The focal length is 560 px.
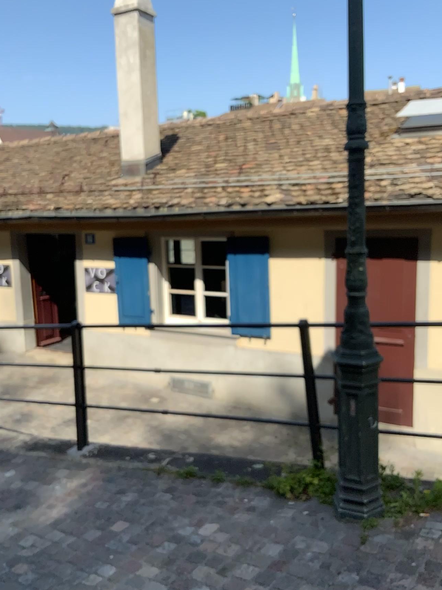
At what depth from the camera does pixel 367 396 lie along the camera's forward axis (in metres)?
2.79

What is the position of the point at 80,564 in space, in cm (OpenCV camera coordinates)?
(-69, 133, 277)

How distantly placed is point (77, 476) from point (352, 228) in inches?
101

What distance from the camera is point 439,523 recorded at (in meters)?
2.77

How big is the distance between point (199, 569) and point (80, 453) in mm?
2028

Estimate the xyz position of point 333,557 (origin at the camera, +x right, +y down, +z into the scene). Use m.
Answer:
(0.52, 1.21, 2.58)

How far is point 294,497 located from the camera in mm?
3169

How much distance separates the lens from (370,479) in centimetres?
286

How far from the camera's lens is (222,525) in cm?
298

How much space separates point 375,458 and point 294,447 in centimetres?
88

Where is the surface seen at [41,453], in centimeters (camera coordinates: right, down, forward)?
(-143, 126, 449)

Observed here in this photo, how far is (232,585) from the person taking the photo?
248 centimetres

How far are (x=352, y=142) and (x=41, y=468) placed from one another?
3172 millimetres

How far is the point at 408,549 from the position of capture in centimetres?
257

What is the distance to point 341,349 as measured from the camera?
110 inches

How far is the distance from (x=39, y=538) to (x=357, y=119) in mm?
2767

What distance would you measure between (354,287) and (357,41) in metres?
1.17

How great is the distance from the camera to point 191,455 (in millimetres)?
3958
